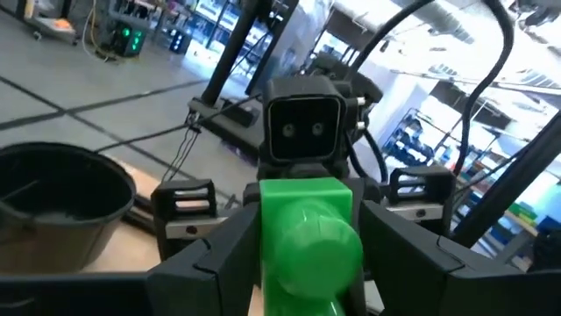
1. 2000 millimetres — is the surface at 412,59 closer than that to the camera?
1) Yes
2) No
2
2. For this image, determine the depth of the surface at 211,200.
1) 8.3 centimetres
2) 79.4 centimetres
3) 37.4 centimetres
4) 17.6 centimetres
4
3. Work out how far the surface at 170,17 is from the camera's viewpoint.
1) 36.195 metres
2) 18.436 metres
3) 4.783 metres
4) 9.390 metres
3
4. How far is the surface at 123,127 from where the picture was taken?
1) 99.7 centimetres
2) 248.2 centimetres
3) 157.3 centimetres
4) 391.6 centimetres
2
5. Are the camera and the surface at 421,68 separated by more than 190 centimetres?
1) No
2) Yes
2
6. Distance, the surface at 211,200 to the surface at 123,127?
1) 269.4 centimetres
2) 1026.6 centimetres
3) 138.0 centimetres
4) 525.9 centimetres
1
